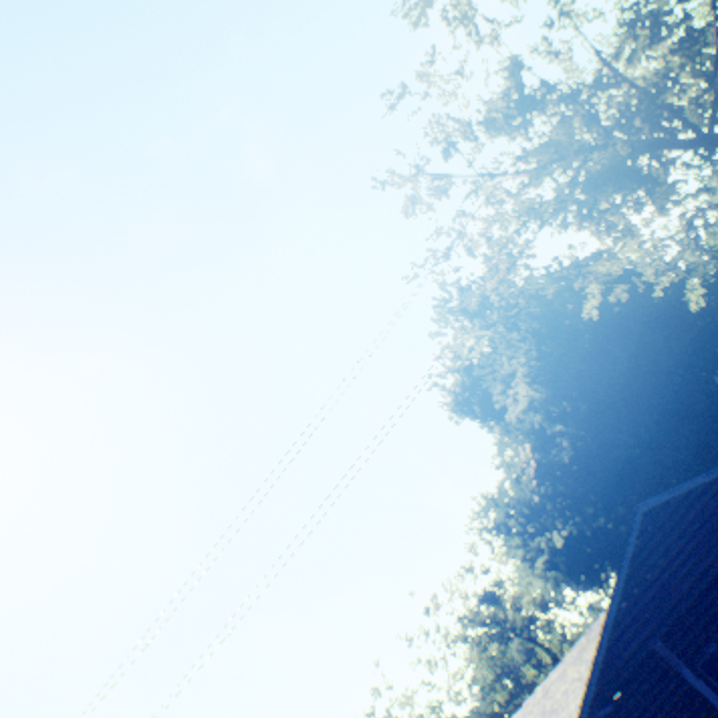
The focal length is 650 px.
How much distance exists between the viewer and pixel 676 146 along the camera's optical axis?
1938 centimetres

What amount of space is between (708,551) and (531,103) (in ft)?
42.0

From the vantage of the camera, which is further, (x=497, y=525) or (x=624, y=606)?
(x=497, y=525)

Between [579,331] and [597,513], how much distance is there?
1234cm

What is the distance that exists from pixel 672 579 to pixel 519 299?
101 feet

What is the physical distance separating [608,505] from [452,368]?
49.3 ft

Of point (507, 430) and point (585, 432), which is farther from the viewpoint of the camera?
point (507, 430)

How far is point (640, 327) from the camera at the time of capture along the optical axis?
1835 inches

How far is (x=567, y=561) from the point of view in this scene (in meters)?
45.5

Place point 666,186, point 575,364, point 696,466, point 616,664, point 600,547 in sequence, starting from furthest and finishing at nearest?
point 600,547
point 575,364
point 696,466
point 666,186
point 616,664

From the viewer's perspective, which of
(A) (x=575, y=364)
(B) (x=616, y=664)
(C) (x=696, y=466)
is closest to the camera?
(B) (x=616, y=664)

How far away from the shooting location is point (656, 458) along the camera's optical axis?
3854cm

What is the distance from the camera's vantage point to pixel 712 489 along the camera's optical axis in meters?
18.2

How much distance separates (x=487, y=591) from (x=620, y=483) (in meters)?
30.0

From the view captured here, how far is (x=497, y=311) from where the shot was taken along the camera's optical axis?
43.0 metres

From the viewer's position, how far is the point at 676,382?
147ft

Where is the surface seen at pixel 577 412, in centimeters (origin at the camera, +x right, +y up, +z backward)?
(1307, -284, -3990)

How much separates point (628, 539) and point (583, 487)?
2289 centimetres

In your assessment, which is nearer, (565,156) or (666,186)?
(565,156)

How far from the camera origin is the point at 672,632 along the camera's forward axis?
73.4 ft

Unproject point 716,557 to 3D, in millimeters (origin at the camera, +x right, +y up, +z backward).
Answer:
(9187, -4912, -17863)

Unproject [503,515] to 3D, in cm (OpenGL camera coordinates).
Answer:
(897, -930, -4197)

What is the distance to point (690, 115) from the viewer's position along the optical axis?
2131cm
